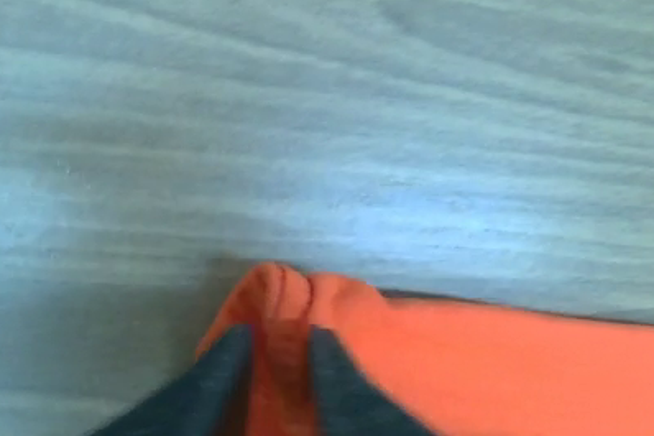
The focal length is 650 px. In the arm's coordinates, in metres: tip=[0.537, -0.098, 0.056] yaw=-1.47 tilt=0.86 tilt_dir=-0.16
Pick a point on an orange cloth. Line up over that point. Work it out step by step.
Orange cloth: at (488, 374)
Where the gripper would land: (267, 328)
Error right in the picture ~ 0.073 m
Error up in the picture ~ -0.020 m
Picture right, in the arm's axes = (cos(yaw), sin(yaw)) = (cos(-1.47), sin(-1.47)) = (0.101, -0.995)
Picture up, in the arm's axes = (-sin(yaw), cos(yaw)) = (0.995, 0.101)
Move = error right * picture right + error up * picture up = 0.073 * (0.101, -0.995) + (-0.020) * (0.995, 0.101) = (-0.013, -0.075) m
Goal = tip + move = (0.537, -0.098) + (-0.013, -0.075) = (0.524, -0.173) m
Length of the move = sqrt((-0.013)**2 + (-0.075)**2) = 0.076 m
Lined up before moving (within 0.02 m)? 0.076 >= 0.02, so no
